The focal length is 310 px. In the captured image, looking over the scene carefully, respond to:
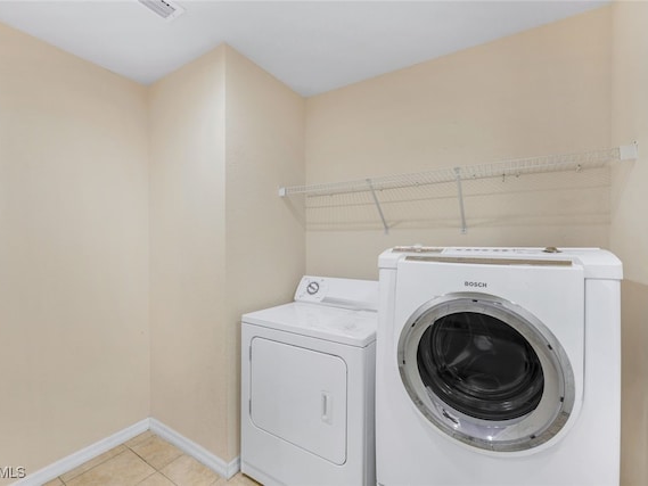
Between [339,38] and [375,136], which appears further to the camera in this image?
[375,136]

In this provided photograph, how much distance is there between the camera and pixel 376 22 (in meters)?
1.63

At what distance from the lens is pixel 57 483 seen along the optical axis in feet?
5.28

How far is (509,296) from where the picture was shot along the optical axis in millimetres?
1041

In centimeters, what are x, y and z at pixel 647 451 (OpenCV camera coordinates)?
(113, 73, 114)

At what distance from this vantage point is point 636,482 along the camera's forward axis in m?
1.24

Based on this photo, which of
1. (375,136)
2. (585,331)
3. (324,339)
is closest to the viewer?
(585,331)

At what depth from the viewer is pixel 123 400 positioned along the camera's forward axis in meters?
2.00

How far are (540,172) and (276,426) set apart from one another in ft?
6.32

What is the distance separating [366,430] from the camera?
1.37 metres

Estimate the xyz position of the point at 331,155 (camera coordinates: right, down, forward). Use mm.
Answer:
(53, -656, 2329)

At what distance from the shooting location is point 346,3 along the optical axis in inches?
59.0

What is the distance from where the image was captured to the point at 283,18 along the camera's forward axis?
158 cm

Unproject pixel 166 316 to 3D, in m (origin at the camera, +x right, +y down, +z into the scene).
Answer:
(-1.06, 0.50, 2.04)

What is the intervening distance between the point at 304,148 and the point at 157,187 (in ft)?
3.64

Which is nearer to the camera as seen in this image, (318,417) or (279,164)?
(318,417)

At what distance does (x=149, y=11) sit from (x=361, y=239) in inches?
68.1

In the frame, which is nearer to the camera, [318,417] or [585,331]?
[585,331]

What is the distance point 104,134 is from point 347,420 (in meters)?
2.17

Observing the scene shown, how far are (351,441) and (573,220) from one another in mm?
1538

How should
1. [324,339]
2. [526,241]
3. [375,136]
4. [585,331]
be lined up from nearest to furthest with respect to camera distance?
[585,331]
[324,339]
[526,241]
[375,136]

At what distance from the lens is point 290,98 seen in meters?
2.29

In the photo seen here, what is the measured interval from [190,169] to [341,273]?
1.23 m
